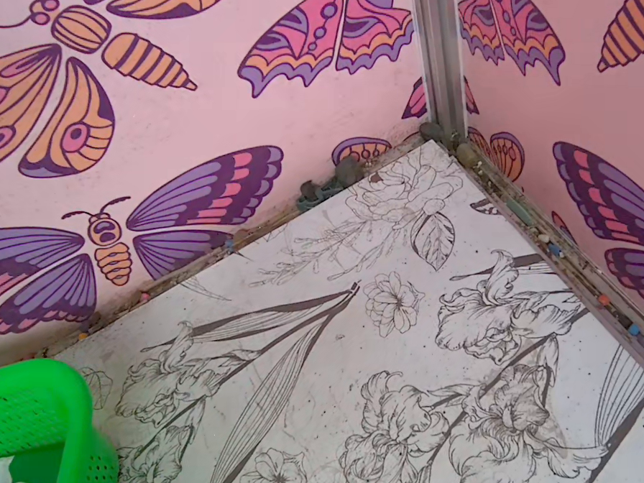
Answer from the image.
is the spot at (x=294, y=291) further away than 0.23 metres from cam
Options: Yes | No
Yes
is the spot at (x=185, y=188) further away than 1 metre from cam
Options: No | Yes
No
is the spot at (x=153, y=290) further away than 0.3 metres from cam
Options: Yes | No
Yes
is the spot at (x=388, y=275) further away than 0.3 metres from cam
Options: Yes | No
Yes
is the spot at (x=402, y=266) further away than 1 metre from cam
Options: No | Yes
No
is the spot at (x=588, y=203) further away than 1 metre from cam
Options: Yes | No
No
